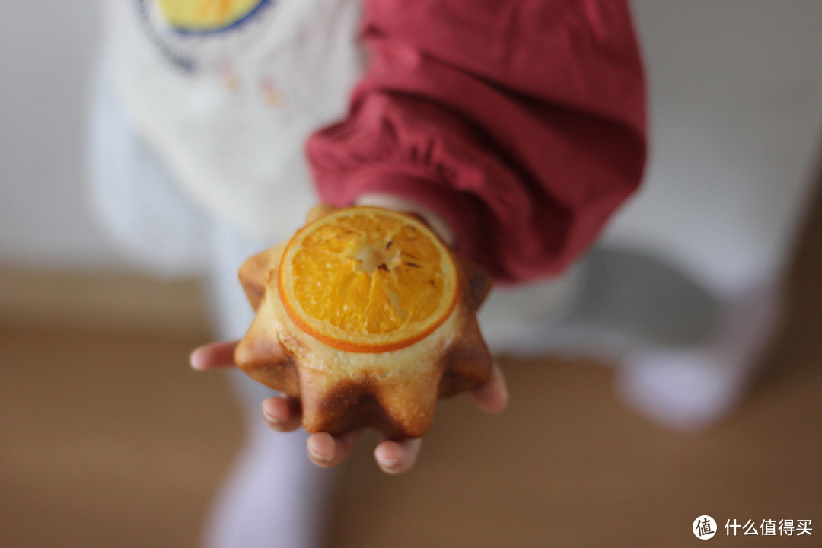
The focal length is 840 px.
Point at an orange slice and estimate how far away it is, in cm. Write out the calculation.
Position in the image: (367, 279)
Edge pixels: (277, 276), (456, 285)
Size in pixels = √((456 - 277)² + (285 - 276)²) = 179 px
Real size ≈ 6.2 cm
Distance = focal length × real size / size in pixels = 840 × 6.2 / 179 = 29.1 cm
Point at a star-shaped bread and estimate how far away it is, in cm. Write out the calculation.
Position in the image: (361, 364)
Edge pixels: (255, 318), (489, 360)
Size in pixels = √((489 - 255)² + (360 - 318)²) = 238 px
Real size ≈ 8.3 cm
Distance = focal length × real size / size in pixels = 840 × 8.3 / 238 = 29.3 cm
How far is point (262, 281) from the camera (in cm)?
30.5
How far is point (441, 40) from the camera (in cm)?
34.5
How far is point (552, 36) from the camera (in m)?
0.348
